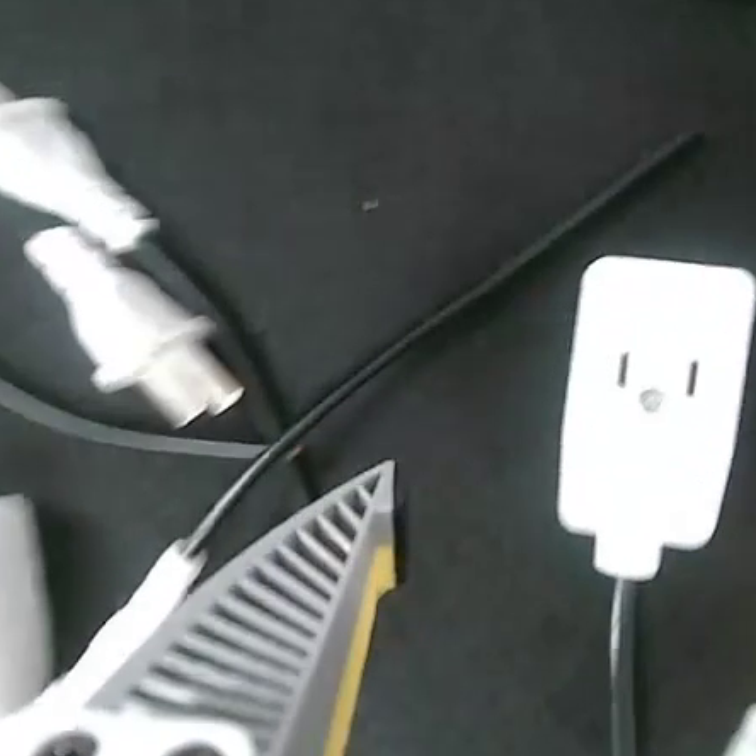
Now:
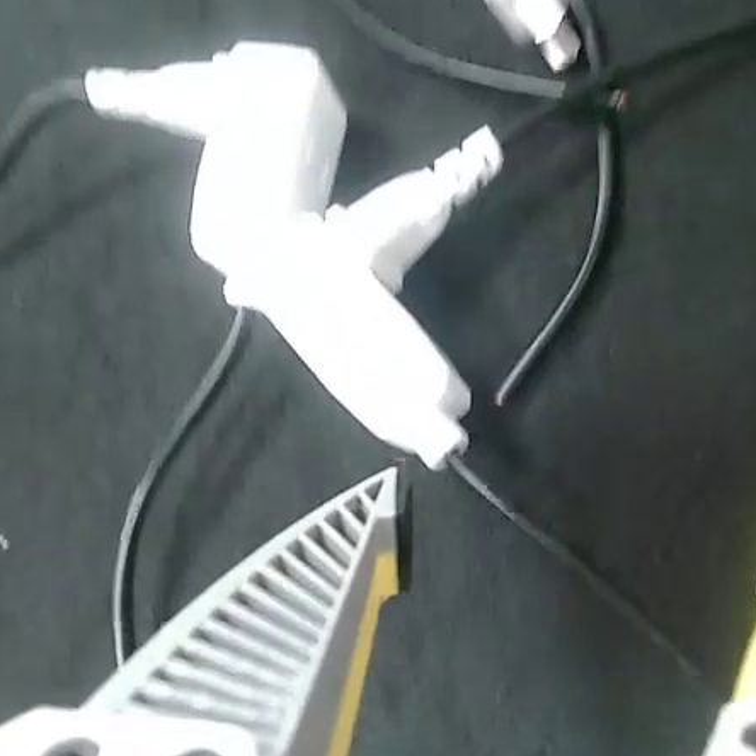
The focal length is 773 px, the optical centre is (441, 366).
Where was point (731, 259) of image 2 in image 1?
[455, 569]
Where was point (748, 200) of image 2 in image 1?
[452, 505]
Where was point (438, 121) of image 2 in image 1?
[132, 490]
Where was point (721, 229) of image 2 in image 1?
[437, 540]
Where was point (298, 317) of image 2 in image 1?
out of view
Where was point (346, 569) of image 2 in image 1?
on the gripper
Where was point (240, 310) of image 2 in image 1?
hidden
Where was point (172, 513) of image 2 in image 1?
out of view
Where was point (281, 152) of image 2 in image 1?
out of view
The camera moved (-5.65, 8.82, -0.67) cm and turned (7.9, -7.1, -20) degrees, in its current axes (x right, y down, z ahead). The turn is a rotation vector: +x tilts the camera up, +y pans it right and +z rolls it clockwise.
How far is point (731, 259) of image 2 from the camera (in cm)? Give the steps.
Same point in image 1: (455, 569)
Lens distortion: small
With the camera's turn undone = (455, 569) rotated by (-7.9, 7.1, 20) degrees = (459, 696)
Parallax in y = 696 − 259 = 437 px
Pixels from centre = 696 − 366 = 330 px
Depth = (focal length × move down − pixels from centre × move ahead) ÷ parallax = (773 × 8.82 − 330 × (-0.67)) ÷ 437 = (6817.86 − (-221.1)) ÷ 437 = 7038.96 ÷ 437 = 16.1 cm
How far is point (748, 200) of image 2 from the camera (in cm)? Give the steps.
Same point in image 1: (452, 505)
Lens distortion: small
With the camera's turn undone = (452, 505) rotated by (-7.9, 7.1, 20) degrees = (479, 630)
Parallax in y = 630 − 200 = 430 px
Pixels from centre = 630 − 366 = 264 px
Depth = (focal length × move down − pixels from centre × move ahead) ÷ parallax = (773 × 8.82 − 264 × (-0.67)) ÷ 430 = (6817.86 − (-176.88)) ÷ 430 = 6994.74 ÷ 430 = 16.3 cm
